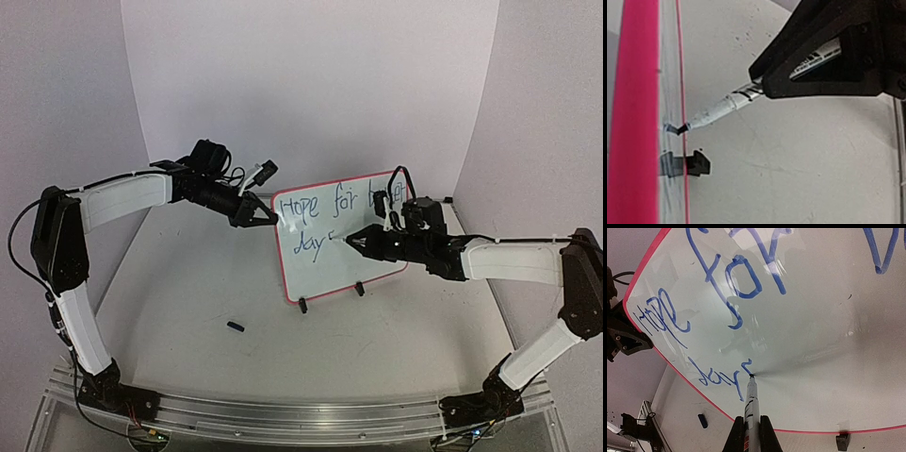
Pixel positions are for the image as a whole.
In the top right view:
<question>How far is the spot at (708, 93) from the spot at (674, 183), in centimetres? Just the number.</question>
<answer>13.4</answer>
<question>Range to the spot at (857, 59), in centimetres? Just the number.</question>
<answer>24.0</answer>
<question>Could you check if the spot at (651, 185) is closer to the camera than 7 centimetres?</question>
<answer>yes</answer>
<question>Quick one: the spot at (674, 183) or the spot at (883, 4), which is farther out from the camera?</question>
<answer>spot at (674, 183)</answer>
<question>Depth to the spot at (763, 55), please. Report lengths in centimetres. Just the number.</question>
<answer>23.0</answer>
